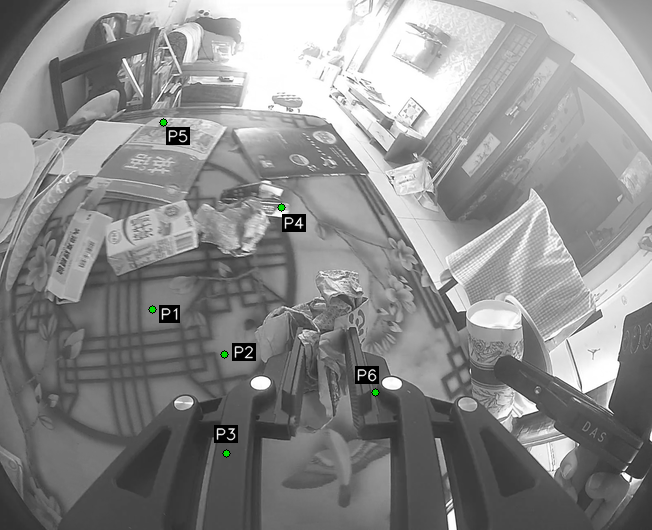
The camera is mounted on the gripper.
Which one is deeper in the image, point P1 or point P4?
point P4

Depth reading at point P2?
22.9 centimetres

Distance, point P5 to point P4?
34.7 centimetres

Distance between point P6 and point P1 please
24.8 centimetres

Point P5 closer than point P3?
nope

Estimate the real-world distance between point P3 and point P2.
20.1 centimetres

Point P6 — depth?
7.7 centimetres

